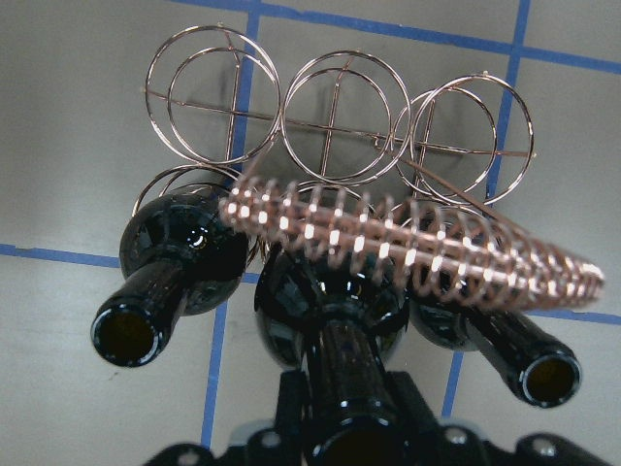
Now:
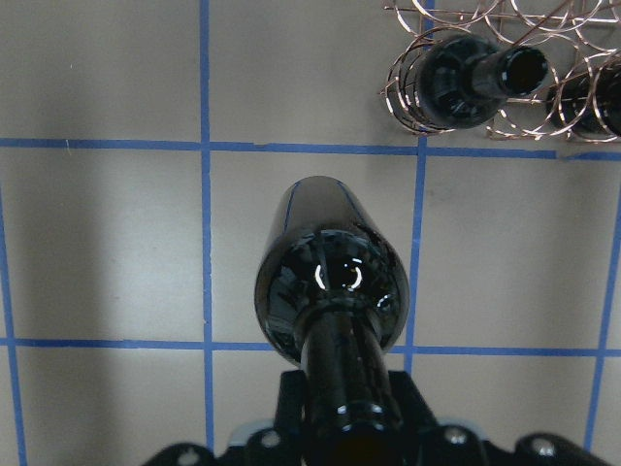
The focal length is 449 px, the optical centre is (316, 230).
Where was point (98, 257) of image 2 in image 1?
out of view
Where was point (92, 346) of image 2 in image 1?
out of view
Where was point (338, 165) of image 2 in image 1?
[120, 282]
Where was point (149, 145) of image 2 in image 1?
out of view
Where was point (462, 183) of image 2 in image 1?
hidden
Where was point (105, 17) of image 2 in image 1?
out of view
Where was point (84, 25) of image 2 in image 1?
out of view
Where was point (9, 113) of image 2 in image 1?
out of view
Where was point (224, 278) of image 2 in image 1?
out of view
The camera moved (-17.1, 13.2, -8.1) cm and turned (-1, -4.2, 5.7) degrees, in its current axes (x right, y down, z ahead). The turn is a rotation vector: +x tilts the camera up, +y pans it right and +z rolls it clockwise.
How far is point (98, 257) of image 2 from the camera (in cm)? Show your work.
Match in image 1: out of view, so can't triangulate
Depth by eye ≈ 52.9 cm
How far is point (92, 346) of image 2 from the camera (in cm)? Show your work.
Match in image 1: out of view, so can't triangulate
Depth by eye ≈ 54.9 cm
